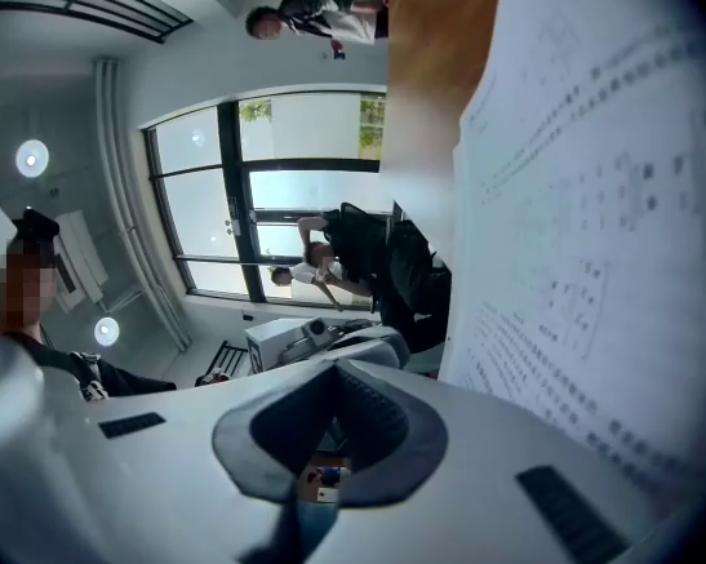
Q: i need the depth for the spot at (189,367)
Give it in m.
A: approximately 3.546 m
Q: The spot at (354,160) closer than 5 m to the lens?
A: yes
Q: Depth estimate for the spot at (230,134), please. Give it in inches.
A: approximately 79.1 in
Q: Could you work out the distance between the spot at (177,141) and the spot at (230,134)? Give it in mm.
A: approximately 1134 mm
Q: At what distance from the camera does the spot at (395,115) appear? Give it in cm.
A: approximately 35.3 cm
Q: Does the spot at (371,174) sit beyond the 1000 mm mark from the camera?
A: yes
